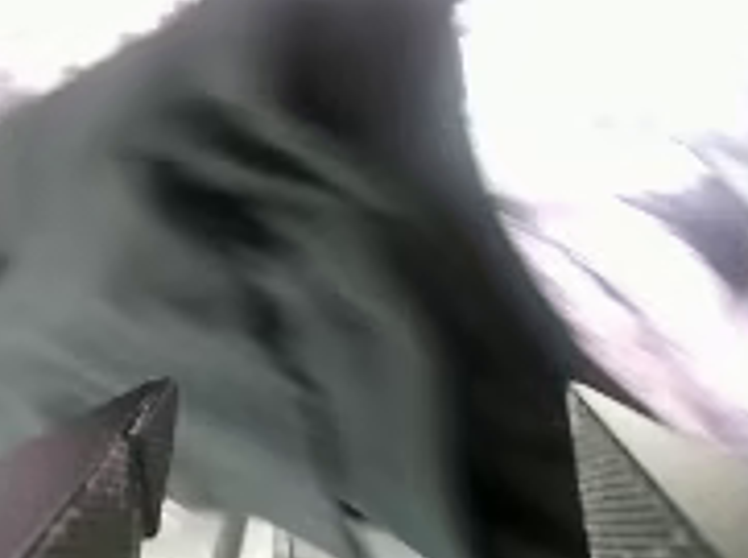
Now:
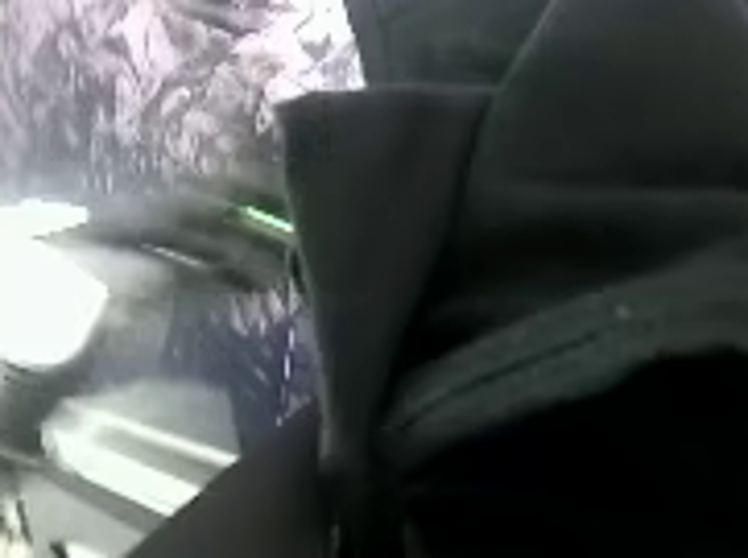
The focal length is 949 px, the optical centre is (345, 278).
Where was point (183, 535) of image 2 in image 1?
on the gripper
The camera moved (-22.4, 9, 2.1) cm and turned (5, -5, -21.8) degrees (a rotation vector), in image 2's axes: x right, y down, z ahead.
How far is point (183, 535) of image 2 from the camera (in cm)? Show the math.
In image 1: it moves with the camera, so can't triangulate
Estimated depth ~ 10.8 cm
